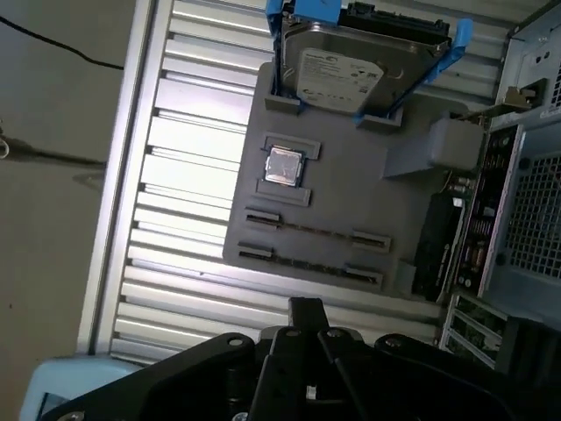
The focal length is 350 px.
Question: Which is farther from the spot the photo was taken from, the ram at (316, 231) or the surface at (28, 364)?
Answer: the surface at (28, 364)

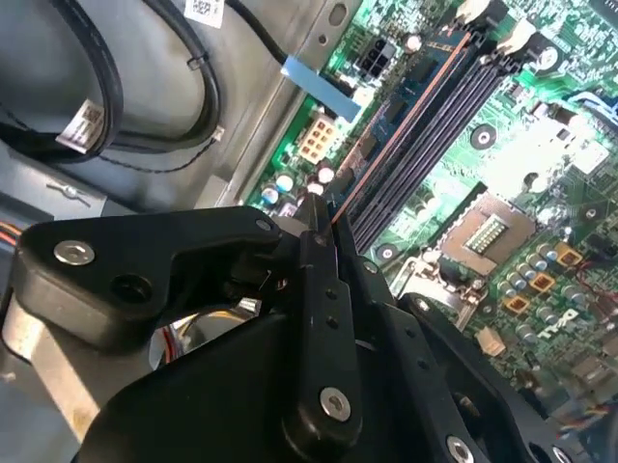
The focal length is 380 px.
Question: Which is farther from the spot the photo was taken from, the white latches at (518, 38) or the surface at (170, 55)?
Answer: the surface at (170, 55)

